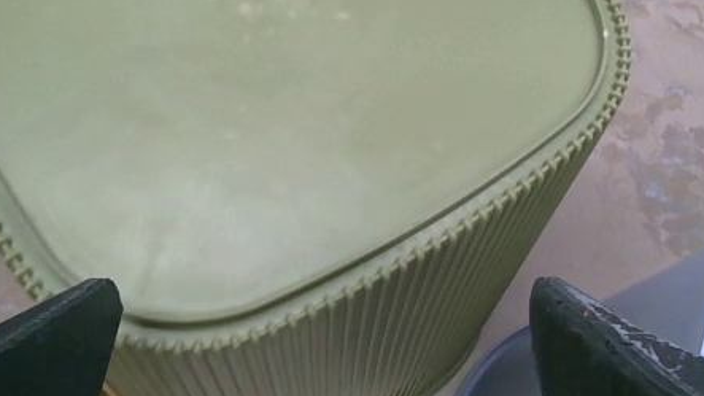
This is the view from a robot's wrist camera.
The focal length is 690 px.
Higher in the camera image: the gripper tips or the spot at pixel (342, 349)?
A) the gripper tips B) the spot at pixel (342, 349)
A) the gripper tips
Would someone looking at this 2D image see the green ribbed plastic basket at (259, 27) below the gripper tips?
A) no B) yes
A) no
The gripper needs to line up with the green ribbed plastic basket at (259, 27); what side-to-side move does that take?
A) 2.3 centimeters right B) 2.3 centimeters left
B) 2.3 centimeters left
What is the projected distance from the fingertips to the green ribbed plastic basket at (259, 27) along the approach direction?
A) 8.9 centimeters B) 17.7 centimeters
A) 8.9 centimeters
